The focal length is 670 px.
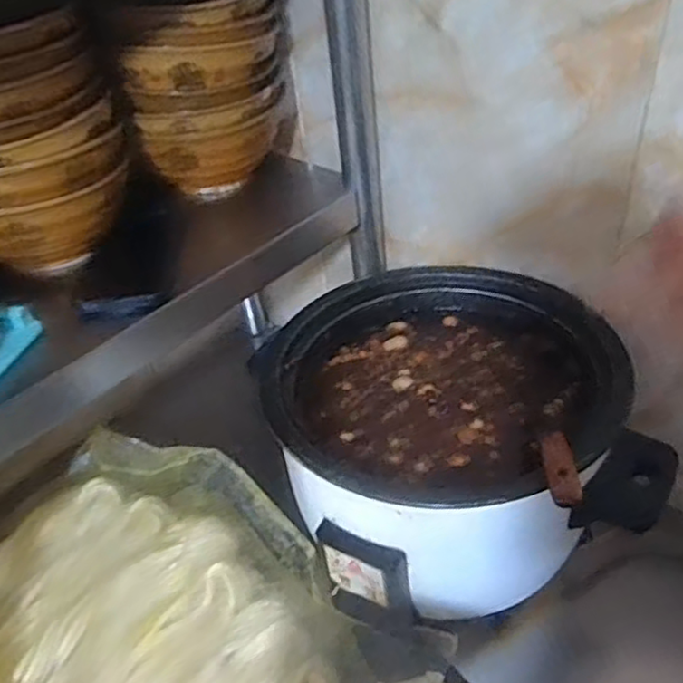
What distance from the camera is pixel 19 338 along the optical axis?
22.36 inches

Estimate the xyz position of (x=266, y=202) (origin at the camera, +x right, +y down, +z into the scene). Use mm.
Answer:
(-79, -150, 794)

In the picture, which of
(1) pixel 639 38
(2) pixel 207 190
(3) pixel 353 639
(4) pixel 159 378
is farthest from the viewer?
(4) pixel 159 378

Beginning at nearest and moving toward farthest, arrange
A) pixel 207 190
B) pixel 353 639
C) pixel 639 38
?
pixel 639 38 < pixel 353 639 < pixel 207 190

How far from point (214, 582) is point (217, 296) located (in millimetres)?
292

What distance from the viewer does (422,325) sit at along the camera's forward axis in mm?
707

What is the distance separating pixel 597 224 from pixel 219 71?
14.48 inches

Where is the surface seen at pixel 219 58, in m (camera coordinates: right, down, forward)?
(-0.103, -0.244, 0.647)

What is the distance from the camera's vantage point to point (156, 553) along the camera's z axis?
2.360 feet

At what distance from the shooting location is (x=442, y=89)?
665 mm

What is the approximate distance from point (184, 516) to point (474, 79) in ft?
1.74

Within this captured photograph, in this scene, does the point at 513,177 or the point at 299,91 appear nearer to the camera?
the point at 513,177

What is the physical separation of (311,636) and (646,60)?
56.2 centimetres

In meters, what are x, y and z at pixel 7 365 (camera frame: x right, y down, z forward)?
(-0.256, 0.023, 0.555)

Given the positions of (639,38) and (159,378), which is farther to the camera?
(159,378)

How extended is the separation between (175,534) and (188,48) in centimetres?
47.1

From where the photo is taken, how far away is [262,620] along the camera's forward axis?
0.63 metres

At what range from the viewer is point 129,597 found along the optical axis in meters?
0.68

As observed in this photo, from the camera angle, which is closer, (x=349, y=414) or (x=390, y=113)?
(x=349, y=414)

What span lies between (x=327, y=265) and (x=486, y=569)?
477 mm

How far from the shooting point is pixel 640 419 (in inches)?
27.13

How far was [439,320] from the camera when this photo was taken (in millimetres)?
712

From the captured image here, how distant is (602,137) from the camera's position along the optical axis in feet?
1.89
